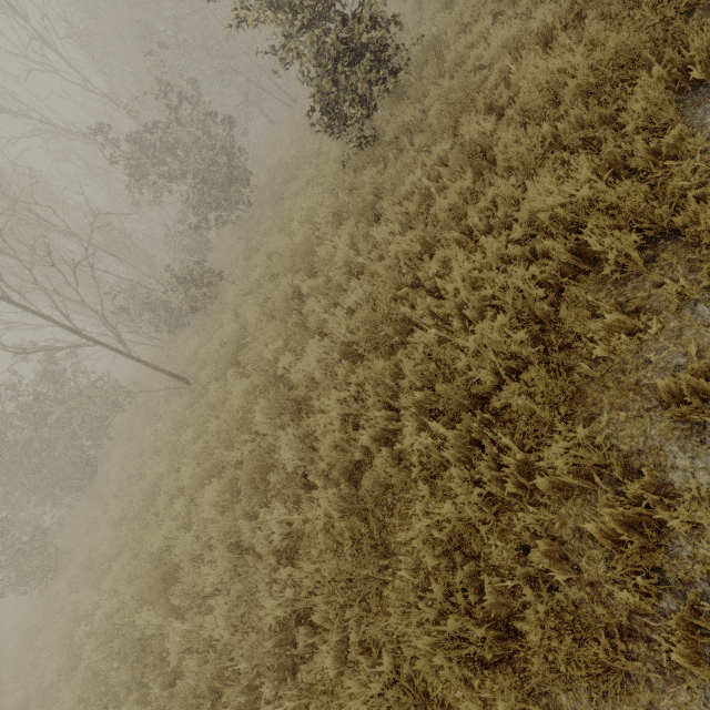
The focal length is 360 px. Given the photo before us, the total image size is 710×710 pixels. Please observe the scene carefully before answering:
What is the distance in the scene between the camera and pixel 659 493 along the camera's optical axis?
87.2 inches

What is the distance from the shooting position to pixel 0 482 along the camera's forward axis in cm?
1312

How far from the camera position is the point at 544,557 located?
2.46m

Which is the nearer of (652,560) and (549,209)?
(652,560)

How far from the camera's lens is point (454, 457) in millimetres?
3234

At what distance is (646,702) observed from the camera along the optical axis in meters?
1.90

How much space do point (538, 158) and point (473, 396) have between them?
2.81m

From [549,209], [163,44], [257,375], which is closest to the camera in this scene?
[549,209]

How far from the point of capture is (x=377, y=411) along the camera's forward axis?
4273 millimetres

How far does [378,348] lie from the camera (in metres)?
5.27

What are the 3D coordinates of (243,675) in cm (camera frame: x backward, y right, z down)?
(-406, -128, 366)

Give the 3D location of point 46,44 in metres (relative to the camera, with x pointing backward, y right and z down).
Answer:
(-11.43, -9.95, -9.98)

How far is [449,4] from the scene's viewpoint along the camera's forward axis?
8828 mm

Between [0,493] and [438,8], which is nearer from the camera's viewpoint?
[438,8]

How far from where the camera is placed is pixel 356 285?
5.91 m

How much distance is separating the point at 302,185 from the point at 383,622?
1107 cm

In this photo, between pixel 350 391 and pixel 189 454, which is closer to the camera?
pixel 350 391

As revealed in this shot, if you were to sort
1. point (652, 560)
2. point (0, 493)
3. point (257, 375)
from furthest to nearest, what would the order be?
point (0, 493)
point (257, 375)
point (652, 560)

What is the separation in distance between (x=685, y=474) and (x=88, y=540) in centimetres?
1481

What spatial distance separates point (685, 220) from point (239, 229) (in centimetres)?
1603

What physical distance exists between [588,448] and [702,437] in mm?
615

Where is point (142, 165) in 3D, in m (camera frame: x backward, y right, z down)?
(-12.32, -7.37, -6.56)

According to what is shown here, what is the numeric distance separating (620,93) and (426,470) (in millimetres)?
4315
